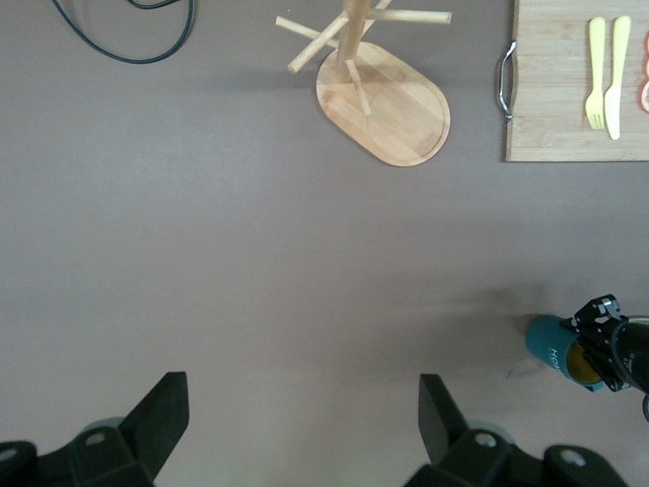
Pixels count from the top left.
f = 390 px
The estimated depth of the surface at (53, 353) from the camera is 65.4 centimeters.
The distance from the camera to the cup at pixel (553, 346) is 57.5 centimeters.
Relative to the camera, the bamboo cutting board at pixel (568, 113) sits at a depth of 59.3 centimeters.
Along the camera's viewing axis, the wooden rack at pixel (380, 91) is 59.2 centimeters out.
